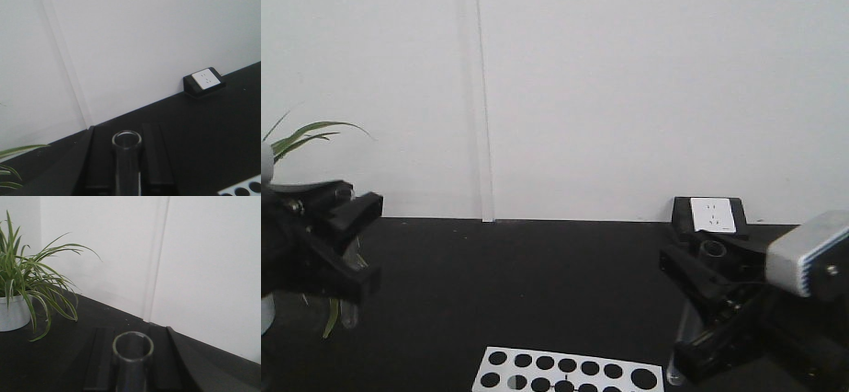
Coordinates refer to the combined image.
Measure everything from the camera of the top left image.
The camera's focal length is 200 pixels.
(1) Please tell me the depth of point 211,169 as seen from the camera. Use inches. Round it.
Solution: Maybe 20 in.
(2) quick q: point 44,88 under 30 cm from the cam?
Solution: No
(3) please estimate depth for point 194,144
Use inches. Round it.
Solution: 24 in.
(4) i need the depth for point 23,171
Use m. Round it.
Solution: Approximately 0.65 m.
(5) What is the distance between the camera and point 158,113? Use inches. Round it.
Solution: The camera is 31 in from point 158,113.
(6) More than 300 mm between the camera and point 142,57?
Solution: Yes
